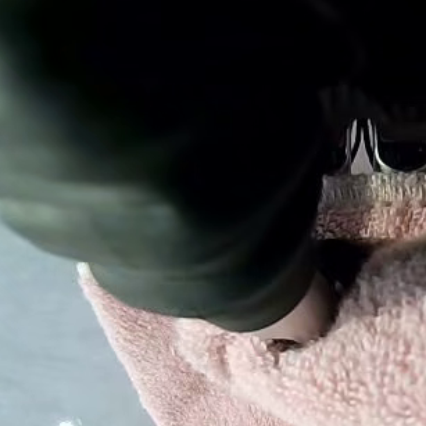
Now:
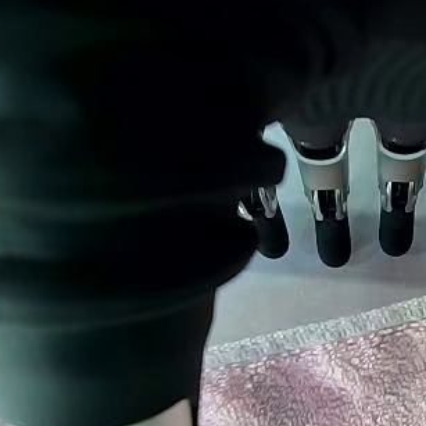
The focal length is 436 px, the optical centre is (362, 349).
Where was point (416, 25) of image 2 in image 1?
moved
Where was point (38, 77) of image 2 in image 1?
on the gripper
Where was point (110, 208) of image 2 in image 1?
on the gripper
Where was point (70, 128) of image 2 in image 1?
on the gripper
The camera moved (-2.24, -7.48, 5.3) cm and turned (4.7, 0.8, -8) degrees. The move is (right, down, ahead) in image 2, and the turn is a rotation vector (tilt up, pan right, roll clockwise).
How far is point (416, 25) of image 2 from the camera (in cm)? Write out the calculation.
Same point in image 1: it moved, so can't triangulate
Depth ≈ 6.6 cm
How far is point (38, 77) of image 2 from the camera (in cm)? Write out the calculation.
Same point in image 1: it moves with the camera, so can't triangulate
Depth ≈ 4.1 cm
